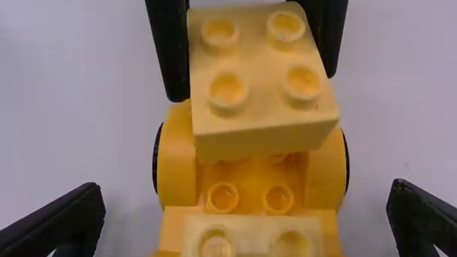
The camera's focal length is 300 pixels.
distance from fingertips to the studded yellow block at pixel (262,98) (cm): 4.3
